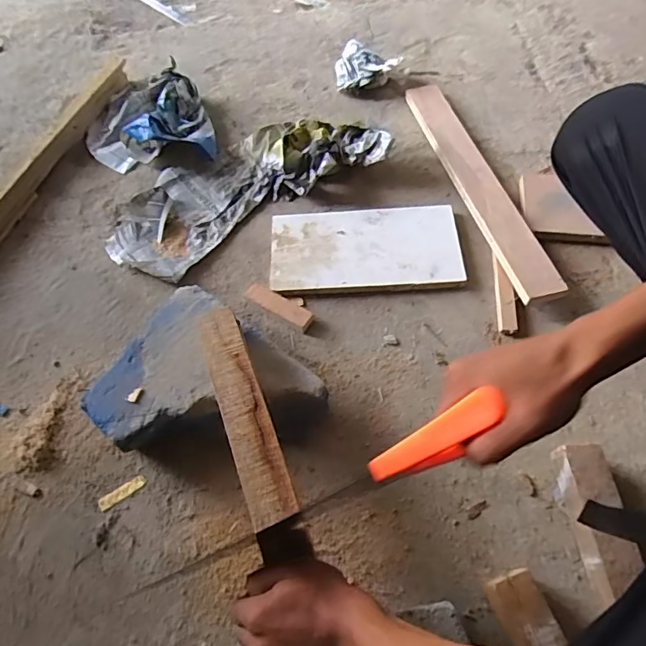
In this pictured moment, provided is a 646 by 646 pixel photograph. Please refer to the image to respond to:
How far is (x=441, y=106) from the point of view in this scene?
2.811ft

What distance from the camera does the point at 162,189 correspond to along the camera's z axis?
2.537 ft

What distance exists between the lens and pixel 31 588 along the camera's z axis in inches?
21.03

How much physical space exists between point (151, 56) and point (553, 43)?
0.778 m

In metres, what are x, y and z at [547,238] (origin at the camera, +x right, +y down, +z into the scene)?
(0.324, -0.122, 0.721)

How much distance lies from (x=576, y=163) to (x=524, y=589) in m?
0.438

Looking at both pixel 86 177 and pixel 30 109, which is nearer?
pixel 86 177

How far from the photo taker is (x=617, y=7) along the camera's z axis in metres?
0.988

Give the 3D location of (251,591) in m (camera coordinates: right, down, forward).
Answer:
(-0.060, 0.224, 0.408)

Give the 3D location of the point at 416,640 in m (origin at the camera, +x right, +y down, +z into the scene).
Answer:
(0.058, 0.198, 0.306)

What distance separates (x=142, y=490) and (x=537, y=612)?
439 millimetres

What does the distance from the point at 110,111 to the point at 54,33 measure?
32.2 cm

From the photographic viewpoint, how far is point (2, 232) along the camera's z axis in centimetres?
76.5

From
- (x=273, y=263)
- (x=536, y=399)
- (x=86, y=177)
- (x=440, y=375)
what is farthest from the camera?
(x=86, y=177)

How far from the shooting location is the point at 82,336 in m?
0.681

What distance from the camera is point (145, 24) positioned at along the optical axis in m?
1.062

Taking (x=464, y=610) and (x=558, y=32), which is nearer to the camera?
(x=464, y=610)

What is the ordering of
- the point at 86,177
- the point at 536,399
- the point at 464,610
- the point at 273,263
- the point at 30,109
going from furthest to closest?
the point at 30,109
the point at 86,177
the point at 273,263
the point at 464,610
the point at 536,399

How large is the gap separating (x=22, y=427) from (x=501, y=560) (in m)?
0.590

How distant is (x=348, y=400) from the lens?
2.038 feet

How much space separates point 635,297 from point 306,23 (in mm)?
964

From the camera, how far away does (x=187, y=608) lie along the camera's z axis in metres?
0.519
